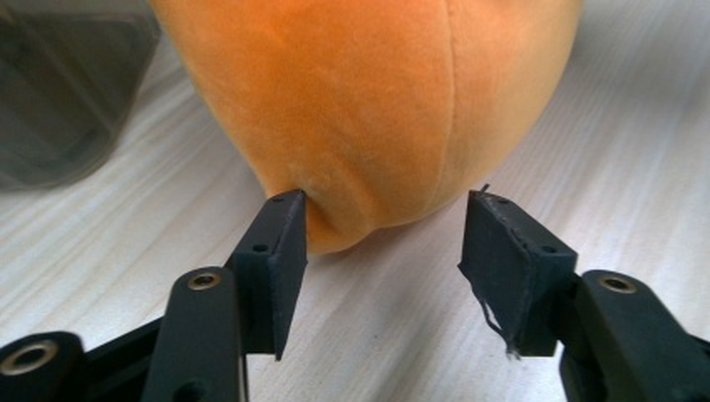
Q: Where in the image do you see the orange bulge, and how far from the camera (in centimeters)? Answer 'NOT_FOUND' if you can't see it.
A: <369, 126>, 9.2 centimeters
Q: Distance from the point at <302, 309> to the point at <414, 287>? Give it in centimeters.
A: 4.0 centimeters
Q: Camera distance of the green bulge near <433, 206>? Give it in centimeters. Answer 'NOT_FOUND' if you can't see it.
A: NOT_FOUND
Q: How much farther from the camera is the point at <82, 131> than the point at <483, 39>? Give it in centimeters.
A: 5.6 centimeters
